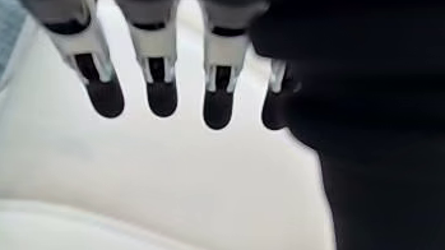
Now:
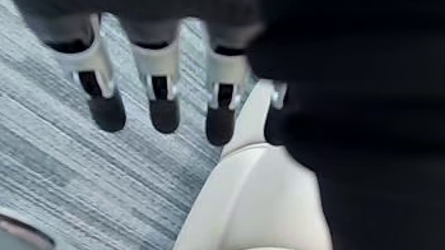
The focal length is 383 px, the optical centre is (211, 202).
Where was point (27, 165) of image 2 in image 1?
out of view
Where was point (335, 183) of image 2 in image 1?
on the gripper
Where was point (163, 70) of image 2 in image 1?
moved
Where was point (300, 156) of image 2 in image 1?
on the gripper
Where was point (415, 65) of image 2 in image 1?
on the gripper
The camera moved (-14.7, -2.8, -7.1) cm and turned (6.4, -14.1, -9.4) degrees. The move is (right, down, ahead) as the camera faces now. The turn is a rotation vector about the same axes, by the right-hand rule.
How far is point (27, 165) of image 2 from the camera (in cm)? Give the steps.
Same point in image 1: out of view, so can't triangulate
Depth by eye: about 57.3 cm
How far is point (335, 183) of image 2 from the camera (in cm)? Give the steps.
Same point in image 1: it moves with the camera, so can't triangulate
Depth by eye: about 5.8 cm
